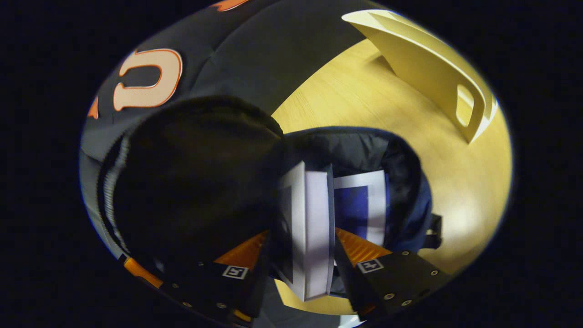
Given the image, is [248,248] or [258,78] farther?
[258,78]

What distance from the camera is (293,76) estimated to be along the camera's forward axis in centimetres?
36.3

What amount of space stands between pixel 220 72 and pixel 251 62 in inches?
3.56

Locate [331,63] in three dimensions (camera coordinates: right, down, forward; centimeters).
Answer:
(11.6, -35.5, 32.0)

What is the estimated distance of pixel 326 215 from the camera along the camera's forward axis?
108 mm

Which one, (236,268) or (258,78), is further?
(258,78)

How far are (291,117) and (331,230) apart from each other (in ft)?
1.201

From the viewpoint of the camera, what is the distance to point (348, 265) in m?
0.063

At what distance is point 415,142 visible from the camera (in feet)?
0.507

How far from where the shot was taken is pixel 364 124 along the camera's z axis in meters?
0.225

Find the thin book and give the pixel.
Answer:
[307,228]

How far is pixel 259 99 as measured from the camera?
0.412 meters

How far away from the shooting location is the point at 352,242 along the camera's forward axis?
3.60 inches

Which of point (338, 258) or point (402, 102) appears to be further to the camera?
point (402, 102)

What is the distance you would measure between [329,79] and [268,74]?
169mm

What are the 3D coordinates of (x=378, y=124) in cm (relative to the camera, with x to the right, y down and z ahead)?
(14.3, -8.2, 20.5)

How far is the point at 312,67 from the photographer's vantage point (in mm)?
353

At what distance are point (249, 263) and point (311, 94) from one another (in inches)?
16.26
